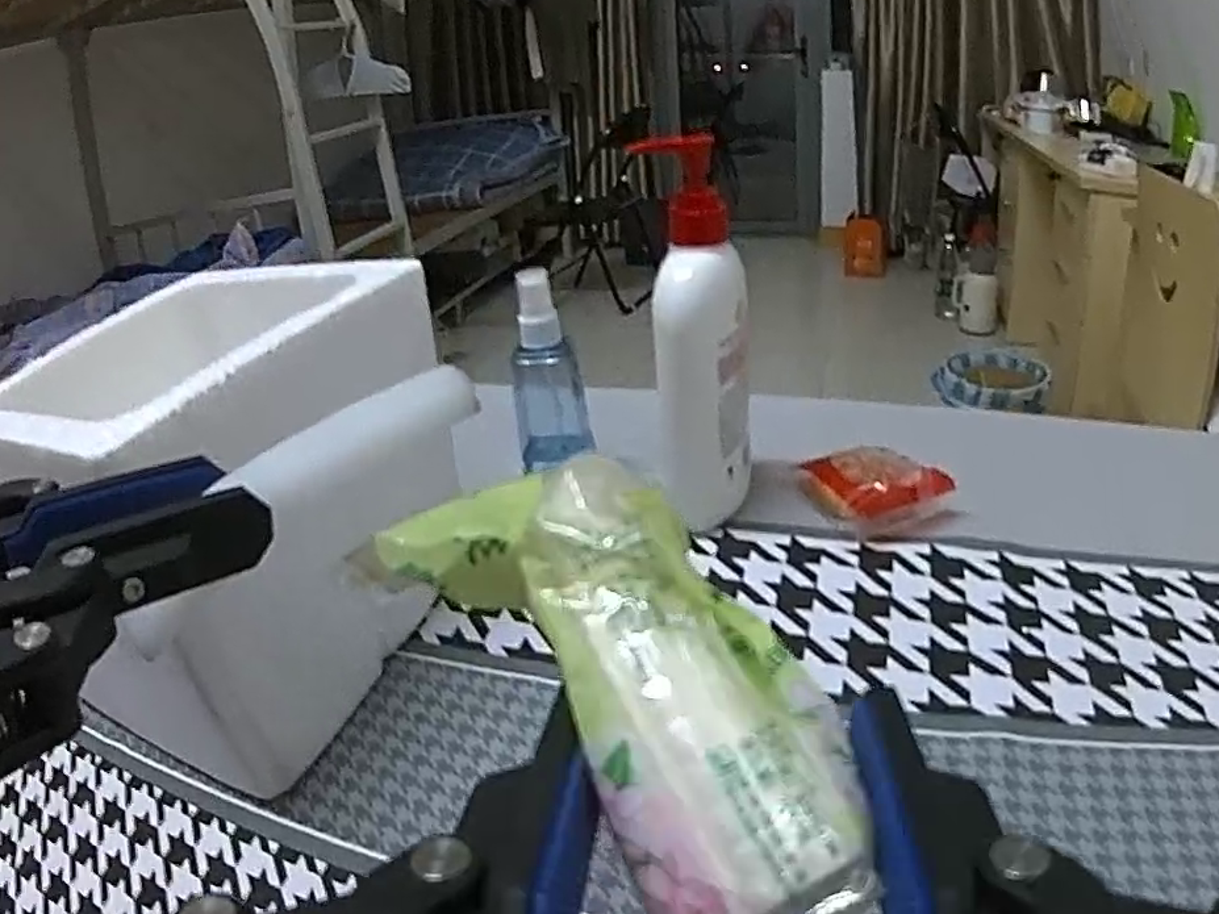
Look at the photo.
What's the z-distance of the green plastic packet at column 714, row 746 from the camera? A rough figure will do. Reply in plain English.
Answer: 0.09 metres, roughly.
Guess the length of the red snack bag at column 875, row 491. A rough figure will do. Reply in plain English.
Answer: It's 0.08 metres long.
